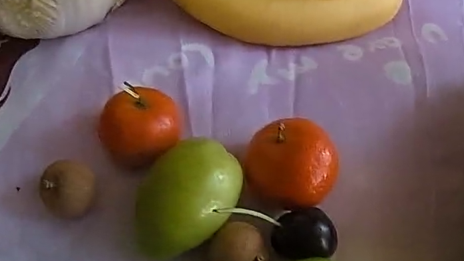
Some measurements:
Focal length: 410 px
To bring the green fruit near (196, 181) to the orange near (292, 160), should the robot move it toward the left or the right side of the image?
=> Right.
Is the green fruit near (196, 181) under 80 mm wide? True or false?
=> True.
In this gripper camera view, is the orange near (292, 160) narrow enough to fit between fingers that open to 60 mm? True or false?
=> True.
